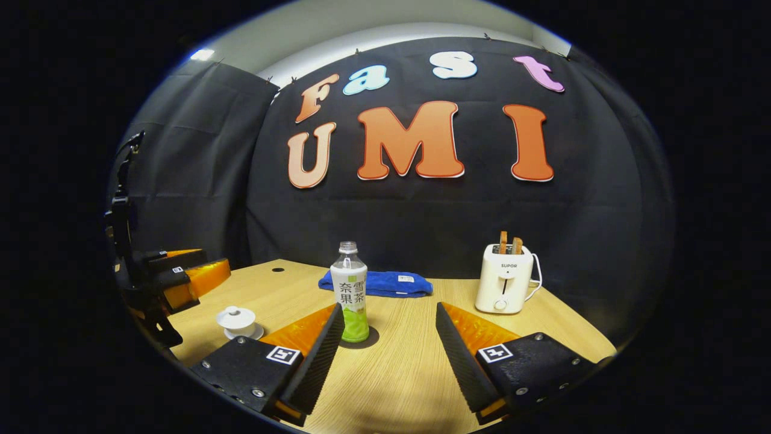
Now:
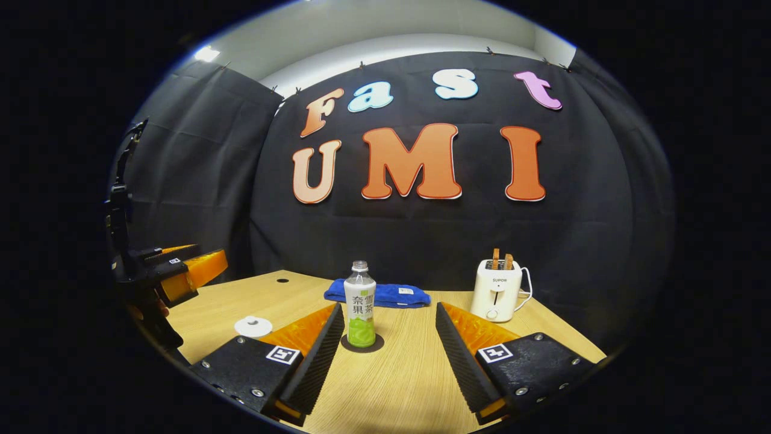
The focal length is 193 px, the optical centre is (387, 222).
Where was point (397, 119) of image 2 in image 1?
[393, 99]
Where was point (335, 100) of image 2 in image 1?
[330, 85]
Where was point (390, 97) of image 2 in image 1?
[386, 79]
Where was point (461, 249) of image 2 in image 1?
[465, 232]
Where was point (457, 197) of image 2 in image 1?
[459, 175]
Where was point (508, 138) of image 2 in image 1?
[511, 116]
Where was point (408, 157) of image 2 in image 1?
[406, 135]
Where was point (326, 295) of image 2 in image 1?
[321, 284]
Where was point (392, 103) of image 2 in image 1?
[388, 85]
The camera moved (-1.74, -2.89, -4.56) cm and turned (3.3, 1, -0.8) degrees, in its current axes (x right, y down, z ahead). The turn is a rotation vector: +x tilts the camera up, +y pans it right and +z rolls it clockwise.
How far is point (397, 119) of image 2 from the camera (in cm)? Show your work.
Match in image 1: (393, 99)
Lens distortion: too large to triangulate
Estimated depth ≈ 66.0 cm
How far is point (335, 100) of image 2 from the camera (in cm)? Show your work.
Match in image 1: (330, 85)
Lens distortion: too large to triangulate
Estimated depth ≈ 81.1 cm
